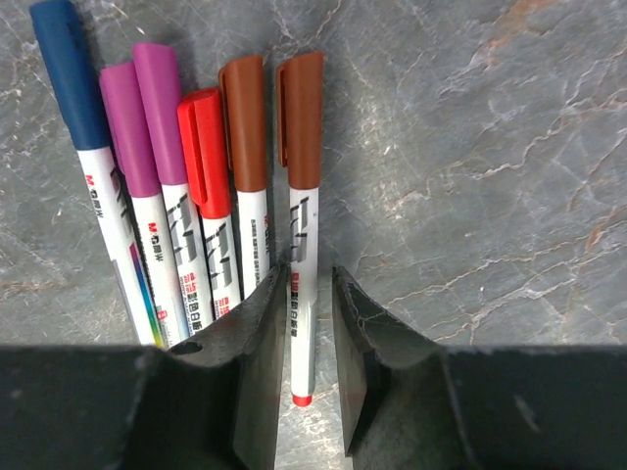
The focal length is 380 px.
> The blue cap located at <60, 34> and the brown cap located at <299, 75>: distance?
2.7 inches.
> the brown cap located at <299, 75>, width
0.5 inches.
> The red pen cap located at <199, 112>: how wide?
0.5 inches.
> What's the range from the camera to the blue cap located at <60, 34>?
4.3 inches.
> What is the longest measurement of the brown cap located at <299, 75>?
1.6 inches.
